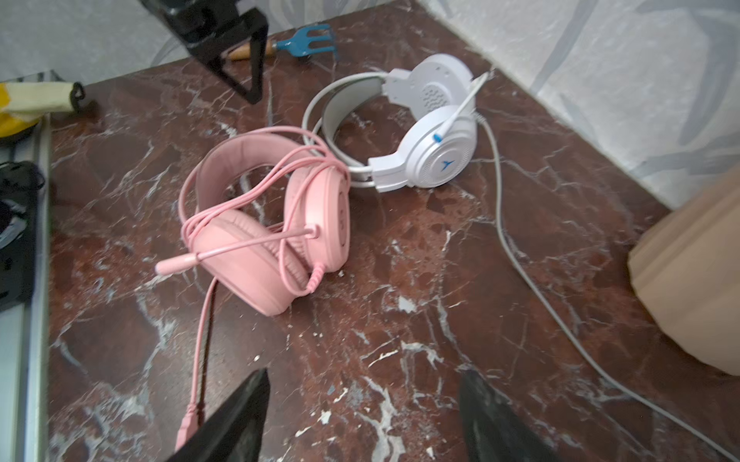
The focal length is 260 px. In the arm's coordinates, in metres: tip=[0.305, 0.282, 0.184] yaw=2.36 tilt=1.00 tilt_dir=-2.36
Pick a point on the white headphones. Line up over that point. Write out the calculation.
White headphones: pixel (424, 131)
Going straight down, the gripper lands at: (355, 390)
Error right in the image ≈ 0.072 m
Error up in the image ≈ 0.216 m
Image right, in the arm's axes = (cos(yaw), sin(yaw)) = (cos(2.36), sin(2.36)) = (-0.710, 0.704)
Image up, in the arm's axes = (-sin(yaw), cos(yaw)) = (-0.704, -0.710)
Move = error right · image right + error up · image up = 0.072 · (-0.710, 0.704) + 0.216 · (-0.704, -0.710) = (-0.203, -0.103) m
Goal = tip + move = (0.305, 0.282) + (-0.203, -0.103) = (0.102, 0.179) m
Distance to move = √((-0.203)² + (-0.103)²) = 0.228 m
Lined up before moving (within 0.02 m)? 0.228 ≥ 0.02, so no
